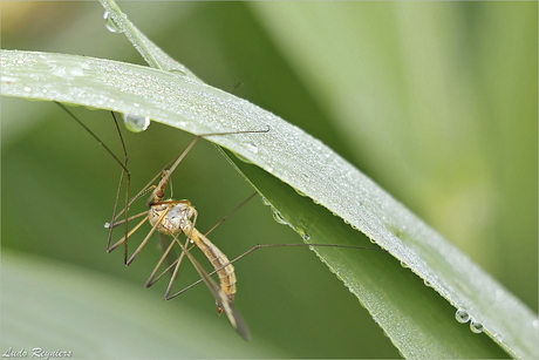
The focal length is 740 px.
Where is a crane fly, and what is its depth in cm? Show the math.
Pixel: (176, 226)
Endpoints: (56, 102), (248, 332)
Apparent size = √((248 - 56)² + (332 - 102)²) = 300 px
Actual size ≈ 3.7 cm
Distance from the camera = focal length · actual size / apparent size = 740 · 3.7 / 300 = 9.1 cm
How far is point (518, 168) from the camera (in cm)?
10.3
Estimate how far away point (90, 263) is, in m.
0.105
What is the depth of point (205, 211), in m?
0.105
